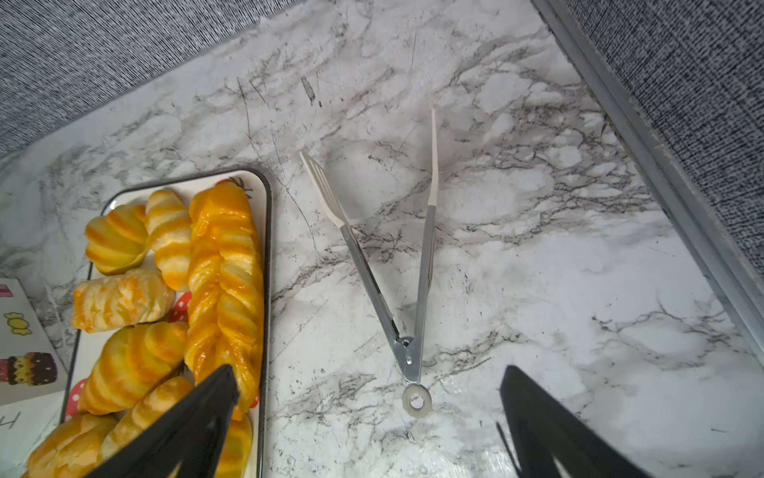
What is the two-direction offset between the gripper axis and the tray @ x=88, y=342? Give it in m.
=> You'd move 0.365 m left and 0.180 m down.
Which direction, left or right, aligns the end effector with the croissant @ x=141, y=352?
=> I'm going with left.
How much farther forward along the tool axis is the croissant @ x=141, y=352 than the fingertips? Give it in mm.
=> The croissant @ x=141, y=352: 136 mm.
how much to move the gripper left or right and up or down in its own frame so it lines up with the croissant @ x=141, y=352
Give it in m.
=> It's 0.251 m left and 0.146 m down.
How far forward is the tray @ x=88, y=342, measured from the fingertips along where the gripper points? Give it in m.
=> Roughly 0.179 m.
